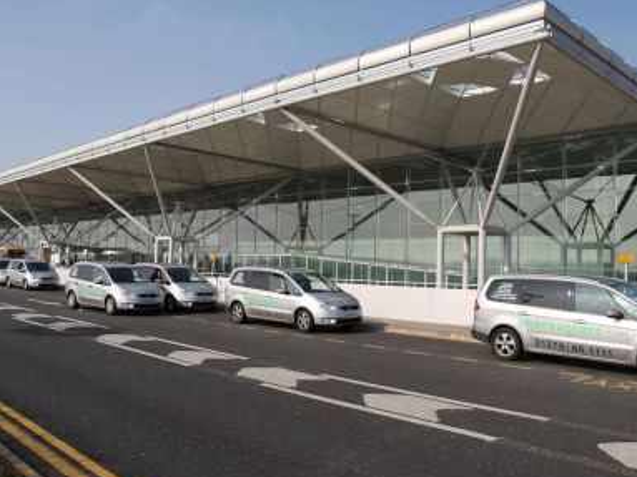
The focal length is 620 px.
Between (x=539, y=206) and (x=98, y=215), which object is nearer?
(x=539, y=206)

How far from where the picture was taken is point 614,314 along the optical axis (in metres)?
10.7

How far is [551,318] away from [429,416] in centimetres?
523

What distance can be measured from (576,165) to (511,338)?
686 inches

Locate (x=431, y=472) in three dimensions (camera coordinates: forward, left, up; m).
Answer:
(5.28, -0.96, -1.98)

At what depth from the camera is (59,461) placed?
5445 millimetres

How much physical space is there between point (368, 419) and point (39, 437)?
3408 millimetres

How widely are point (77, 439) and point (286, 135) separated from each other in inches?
1037

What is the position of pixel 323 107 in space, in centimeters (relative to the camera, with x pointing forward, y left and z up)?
(2511, -21, 530)

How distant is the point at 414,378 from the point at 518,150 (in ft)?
70.8

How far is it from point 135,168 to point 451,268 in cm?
2300

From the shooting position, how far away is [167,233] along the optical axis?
1629 inches

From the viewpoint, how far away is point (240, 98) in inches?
1042

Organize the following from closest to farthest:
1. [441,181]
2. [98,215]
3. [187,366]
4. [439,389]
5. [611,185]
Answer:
[439,389] → [187,366] → [611,185] → [441,181] → [98,215]

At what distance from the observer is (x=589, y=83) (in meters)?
21.2

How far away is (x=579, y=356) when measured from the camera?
11.0 m

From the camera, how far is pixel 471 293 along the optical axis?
17966 mm

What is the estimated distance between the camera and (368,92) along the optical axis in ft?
75.4

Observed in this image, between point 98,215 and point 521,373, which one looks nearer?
point 521,373

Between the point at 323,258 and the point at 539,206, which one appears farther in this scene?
the point at 323,258

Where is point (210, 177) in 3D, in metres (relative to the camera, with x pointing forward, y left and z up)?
(42.83, 7.39, 4.23)

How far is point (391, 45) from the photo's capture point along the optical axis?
20119mm

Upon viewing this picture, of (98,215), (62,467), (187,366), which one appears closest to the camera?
(62,467)
